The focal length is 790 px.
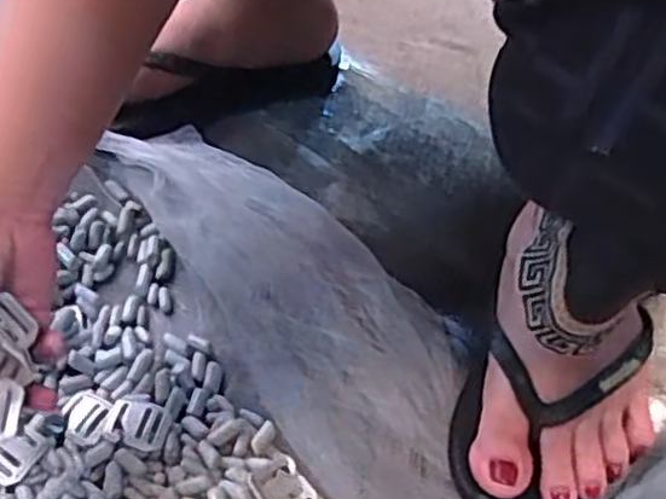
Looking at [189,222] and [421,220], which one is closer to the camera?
[189,222]

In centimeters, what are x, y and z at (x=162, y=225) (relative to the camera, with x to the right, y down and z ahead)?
(-11.4, -1.6, 51.4)

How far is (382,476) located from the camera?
1.360 ft

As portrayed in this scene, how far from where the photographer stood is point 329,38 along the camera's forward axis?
626mm

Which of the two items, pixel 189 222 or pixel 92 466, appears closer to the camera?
pixel 92 466

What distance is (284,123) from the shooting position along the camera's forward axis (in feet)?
1.998

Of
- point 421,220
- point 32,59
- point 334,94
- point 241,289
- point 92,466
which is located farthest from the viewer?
point 334,94

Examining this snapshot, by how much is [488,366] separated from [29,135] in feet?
0.932

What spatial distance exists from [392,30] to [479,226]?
0.399 meters

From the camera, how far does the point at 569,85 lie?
0.225m

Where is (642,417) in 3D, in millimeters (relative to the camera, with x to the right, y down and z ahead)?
(165, 93, 461)

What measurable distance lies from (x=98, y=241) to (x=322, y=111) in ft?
0.672

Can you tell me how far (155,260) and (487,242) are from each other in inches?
8.87

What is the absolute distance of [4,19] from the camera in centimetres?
34.5

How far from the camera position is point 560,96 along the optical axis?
9.12 inches

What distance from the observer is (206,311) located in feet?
1.607

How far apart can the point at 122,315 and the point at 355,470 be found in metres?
0.182

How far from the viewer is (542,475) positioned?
1.432ft

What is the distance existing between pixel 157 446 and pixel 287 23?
32.6 cm

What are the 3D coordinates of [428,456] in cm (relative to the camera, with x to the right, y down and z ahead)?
(5.2, 11.6, 45.0)

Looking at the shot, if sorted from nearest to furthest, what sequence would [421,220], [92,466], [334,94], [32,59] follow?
1. [32,59]
2. [92,466]
3. [421,220]
4. [334,94]

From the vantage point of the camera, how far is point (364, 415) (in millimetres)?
445
